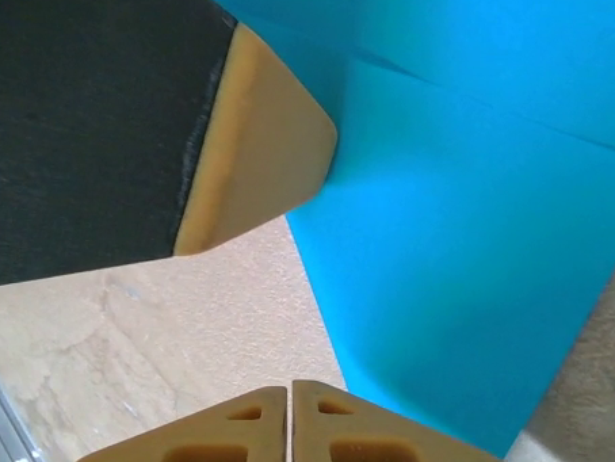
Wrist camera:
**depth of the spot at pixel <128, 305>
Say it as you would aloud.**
eighteen centimetres

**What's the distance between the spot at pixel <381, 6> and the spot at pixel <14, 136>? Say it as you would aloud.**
seven centimetres

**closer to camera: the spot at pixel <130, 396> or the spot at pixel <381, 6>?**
the spot at pixel <381, 6>

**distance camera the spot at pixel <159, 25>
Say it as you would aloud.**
seven centimetres

